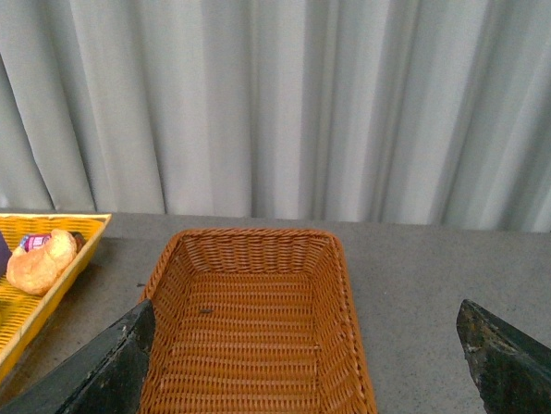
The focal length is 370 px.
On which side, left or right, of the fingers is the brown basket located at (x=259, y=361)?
left
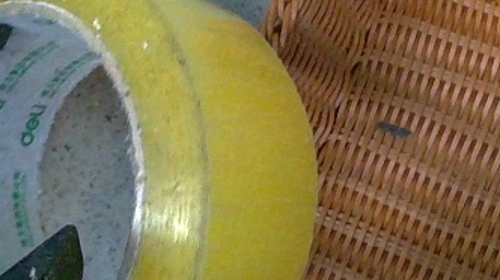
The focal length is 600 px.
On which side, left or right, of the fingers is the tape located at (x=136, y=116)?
left
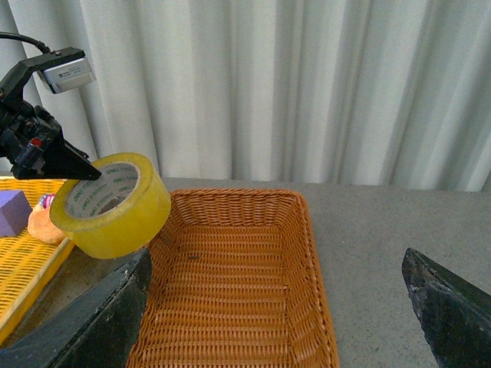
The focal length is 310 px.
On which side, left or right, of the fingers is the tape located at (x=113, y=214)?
left
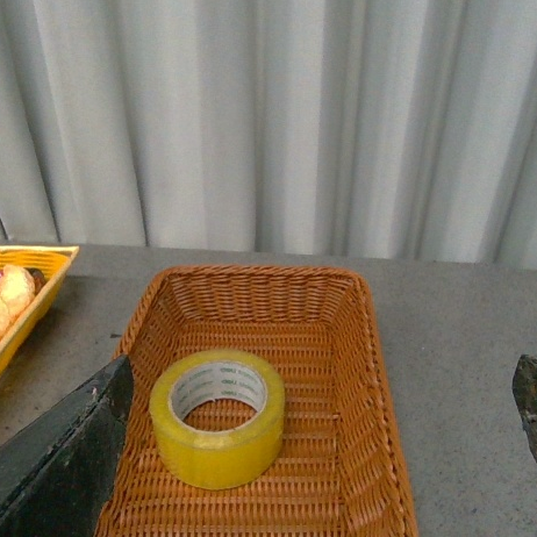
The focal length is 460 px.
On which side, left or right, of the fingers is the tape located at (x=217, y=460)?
left
